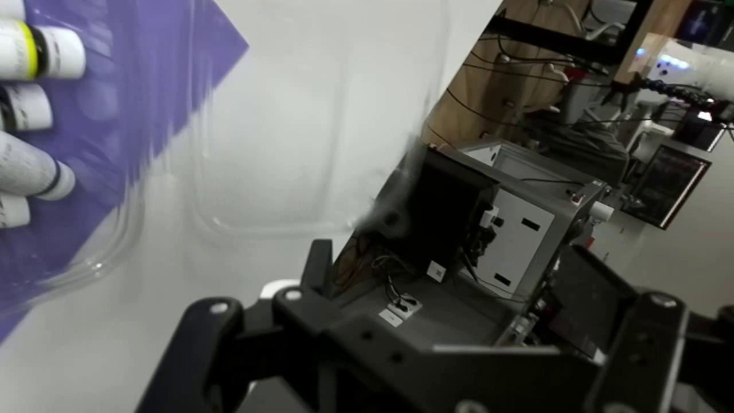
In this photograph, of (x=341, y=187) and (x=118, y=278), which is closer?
(x=118, y=278)

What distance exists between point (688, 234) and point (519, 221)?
2.129 meters

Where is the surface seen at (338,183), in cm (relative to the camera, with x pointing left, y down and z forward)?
(3.4, -2.8, 45.4)

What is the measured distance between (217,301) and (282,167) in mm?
278

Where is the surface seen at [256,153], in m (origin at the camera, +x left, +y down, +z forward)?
(0.093, -0.045, 0.346)

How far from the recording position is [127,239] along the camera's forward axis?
29.3 centimetres

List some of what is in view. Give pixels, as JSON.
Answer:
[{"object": "yellow band", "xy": [31, 50]}]

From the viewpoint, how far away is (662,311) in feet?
0.360

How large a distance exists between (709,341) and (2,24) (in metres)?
0.268

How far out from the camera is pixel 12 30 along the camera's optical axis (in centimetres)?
17.1

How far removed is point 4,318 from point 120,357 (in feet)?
0.332

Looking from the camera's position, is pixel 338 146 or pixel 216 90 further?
pixel 338 146

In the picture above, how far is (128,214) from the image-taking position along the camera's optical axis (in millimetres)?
283

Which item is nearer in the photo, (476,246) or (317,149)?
(317,149)

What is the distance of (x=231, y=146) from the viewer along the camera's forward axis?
323mm

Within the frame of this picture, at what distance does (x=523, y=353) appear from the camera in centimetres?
9.7

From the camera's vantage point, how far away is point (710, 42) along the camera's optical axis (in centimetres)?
113.4

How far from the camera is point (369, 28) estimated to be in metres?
0.379
